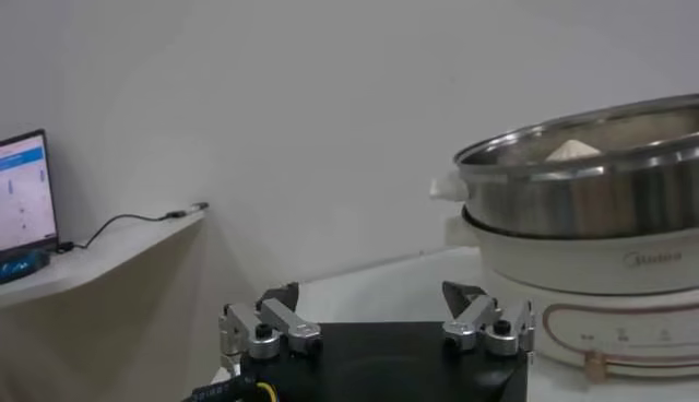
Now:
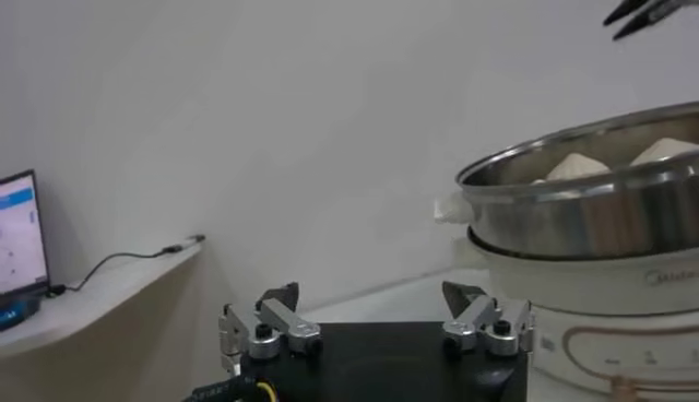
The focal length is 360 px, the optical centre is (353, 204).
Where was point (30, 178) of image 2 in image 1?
[40, 138]
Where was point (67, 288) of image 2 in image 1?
[75, 246]
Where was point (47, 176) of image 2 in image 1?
[58, 137]
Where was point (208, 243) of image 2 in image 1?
[210, 210]
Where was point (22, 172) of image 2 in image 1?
[32, 131]
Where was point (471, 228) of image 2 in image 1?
[465, 207]
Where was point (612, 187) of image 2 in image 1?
[602, 170]
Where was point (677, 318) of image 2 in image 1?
[652, 298]
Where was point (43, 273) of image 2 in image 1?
[52, 230]
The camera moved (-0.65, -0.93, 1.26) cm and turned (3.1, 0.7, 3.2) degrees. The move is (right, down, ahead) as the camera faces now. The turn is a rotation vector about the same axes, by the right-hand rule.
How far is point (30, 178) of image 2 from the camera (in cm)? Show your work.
Match in image 1: (40, 138)
Lens distortion: small
Corrected for the turn = (40, 138) rotated by (-3.1, -0.7, -3.2) degrees = (32, 175)
Disparity in y = 175 - 178 = -3 px, too small to triangulate
Depth ≈ 72.1 cm
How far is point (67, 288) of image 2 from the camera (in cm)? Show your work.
Match in image 1: (75, 246)
Lens distortion: small
Corrected for the turn = (75, 246) rotated by (-3.1, -0.7, -3.2) degrees = (69, 282)
Disparity in y = 282 - 288 = -6 px, too small to triangulate
Depth ≈ 63.5 cm
